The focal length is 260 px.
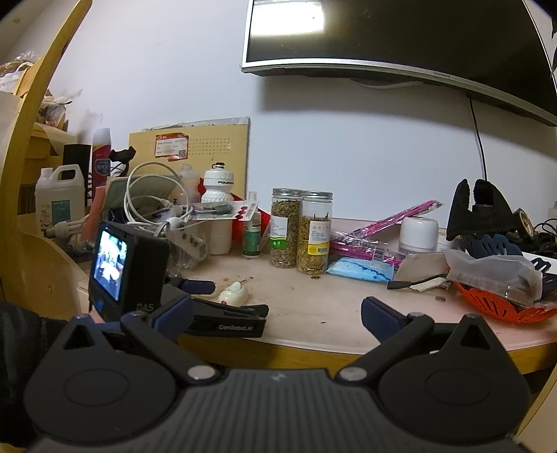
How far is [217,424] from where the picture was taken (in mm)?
39

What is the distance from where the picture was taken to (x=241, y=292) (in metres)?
0.331

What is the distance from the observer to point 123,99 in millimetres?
734

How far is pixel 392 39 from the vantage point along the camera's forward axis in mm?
432

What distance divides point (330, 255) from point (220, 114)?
48.2cm

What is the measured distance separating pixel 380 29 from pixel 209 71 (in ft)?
1.622

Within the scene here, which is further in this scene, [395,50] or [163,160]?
[163,160]

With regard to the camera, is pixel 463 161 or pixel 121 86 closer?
pixel 463 161

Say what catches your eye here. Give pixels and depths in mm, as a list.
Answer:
- gadget [234, 293]: 321 mm
- monitor [400, 35]: 423 mm

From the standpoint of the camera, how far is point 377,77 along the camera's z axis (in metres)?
0.514

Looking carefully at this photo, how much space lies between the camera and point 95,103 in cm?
77.3

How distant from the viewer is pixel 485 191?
0.320 m

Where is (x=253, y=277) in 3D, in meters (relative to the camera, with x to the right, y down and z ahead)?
(-0.038, 0.072, 0.438)

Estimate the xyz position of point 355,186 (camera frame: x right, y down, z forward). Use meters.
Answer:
(0.196, -0.119, 0.608)

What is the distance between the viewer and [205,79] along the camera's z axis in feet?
2.134

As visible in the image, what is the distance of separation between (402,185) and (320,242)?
300 mm

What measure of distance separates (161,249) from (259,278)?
0.271m

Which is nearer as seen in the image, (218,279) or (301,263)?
(218,279)
